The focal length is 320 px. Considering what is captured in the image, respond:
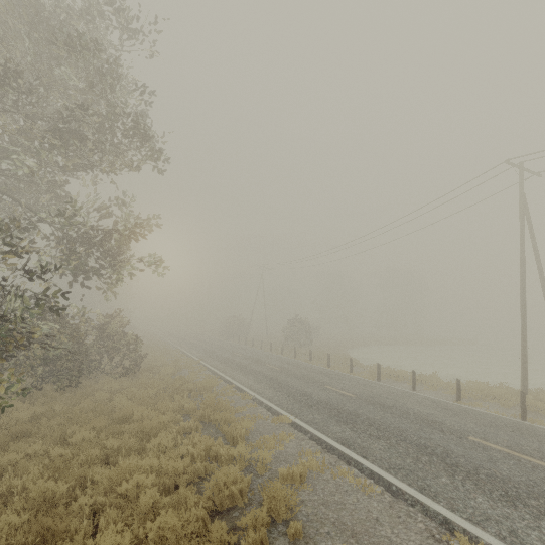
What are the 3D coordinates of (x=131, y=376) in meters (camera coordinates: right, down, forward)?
(-7.41, 5.55, 17.45)

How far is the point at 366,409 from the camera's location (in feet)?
37.7

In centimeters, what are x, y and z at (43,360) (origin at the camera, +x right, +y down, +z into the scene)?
(-866, 338, 1277)

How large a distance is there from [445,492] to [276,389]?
9370mm

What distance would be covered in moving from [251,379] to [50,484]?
38.4 feet

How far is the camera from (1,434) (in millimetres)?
9178

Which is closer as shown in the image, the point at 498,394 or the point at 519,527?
the point at 519,527

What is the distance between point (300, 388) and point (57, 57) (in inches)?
592

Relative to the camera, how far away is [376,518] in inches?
221

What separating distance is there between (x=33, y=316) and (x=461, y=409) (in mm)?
14163

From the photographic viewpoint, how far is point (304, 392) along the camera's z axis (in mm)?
14136

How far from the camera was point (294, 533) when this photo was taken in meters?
5.11

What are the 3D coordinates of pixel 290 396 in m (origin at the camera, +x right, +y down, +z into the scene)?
(0.81, 5.30, 13.53)

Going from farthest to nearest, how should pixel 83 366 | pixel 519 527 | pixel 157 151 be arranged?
1. pixel 83 366
2. pixel 157 151
3. pixel 519 527

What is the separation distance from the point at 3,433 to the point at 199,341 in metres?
32.3

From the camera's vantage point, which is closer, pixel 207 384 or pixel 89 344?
pixel 207 384

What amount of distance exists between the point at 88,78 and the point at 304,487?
12.8 metres

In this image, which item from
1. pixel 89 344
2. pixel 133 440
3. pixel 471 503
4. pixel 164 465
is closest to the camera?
pixel 471 503

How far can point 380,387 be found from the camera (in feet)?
51.1

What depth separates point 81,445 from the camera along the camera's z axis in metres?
7.75

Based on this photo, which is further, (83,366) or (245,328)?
(245,328)
